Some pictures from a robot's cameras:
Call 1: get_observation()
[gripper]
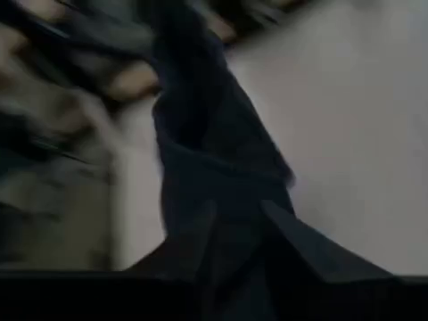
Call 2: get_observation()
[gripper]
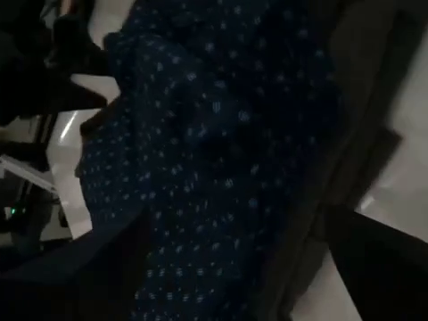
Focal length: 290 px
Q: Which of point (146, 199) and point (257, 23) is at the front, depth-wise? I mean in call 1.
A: point (146, 199)
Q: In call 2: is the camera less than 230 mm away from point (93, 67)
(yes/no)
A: no
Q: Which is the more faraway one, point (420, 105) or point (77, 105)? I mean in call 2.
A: point (77, 105)
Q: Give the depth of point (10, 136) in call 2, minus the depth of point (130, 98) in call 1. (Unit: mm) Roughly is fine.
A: -135 mm
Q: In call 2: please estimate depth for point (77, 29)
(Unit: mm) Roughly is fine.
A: 342 mm
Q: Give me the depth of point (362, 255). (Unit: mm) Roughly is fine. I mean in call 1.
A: 312 mm
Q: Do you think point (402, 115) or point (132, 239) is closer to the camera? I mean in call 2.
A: point (132, 239)
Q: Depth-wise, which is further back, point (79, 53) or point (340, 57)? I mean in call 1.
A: point (79, 53)
